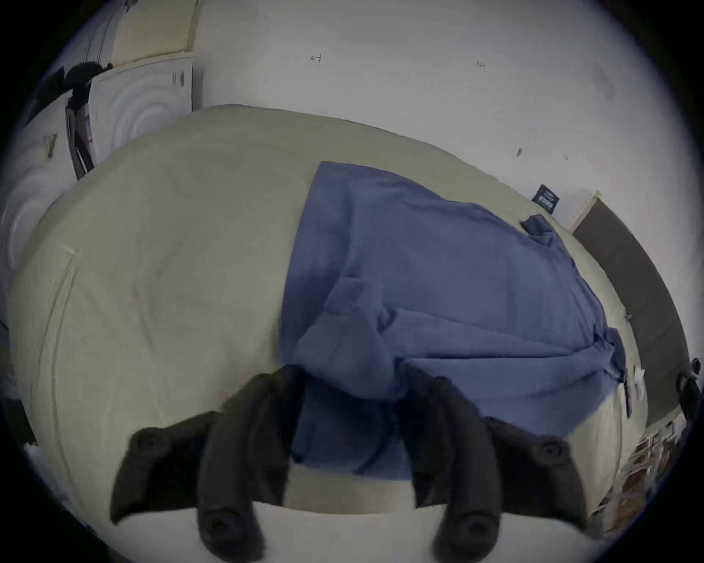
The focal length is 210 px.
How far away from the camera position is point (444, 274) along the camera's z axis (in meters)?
0.19

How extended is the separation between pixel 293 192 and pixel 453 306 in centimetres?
20.1

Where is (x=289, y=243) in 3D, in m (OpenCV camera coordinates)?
(-0.052, -0.032, 0.164)

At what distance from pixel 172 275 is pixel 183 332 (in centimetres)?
5.3

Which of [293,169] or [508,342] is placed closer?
[508,342]

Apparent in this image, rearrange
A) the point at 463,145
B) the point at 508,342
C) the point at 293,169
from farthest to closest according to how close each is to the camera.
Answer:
the point at 463,145, the point at 293,169, the point at 508,342

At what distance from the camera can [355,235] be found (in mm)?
182

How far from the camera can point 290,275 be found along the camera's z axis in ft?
0.48

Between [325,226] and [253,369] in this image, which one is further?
[325,226]

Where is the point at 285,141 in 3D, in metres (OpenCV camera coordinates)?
(-0.129, -0.272, 0.329)

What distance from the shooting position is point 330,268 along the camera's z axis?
0.16 meters

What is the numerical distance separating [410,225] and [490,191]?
0.48m

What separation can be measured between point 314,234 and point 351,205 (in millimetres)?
58

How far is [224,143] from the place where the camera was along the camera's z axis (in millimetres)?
287

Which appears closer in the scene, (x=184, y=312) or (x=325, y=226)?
(x=184, y=312)

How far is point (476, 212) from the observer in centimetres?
26.7

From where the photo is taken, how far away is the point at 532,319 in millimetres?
179

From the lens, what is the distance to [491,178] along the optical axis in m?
0.66

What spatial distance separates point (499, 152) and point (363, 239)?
1.00m

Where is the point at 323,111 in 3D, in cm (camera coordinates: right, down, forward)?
(-12.8, -74.8, 70.4)

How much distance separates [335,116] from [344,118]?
0.04 m

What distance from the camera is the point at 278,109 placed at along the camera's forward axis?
69.5 centimetres

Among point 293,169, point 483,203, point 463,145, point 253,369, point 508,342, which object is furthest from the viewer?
point 463,145
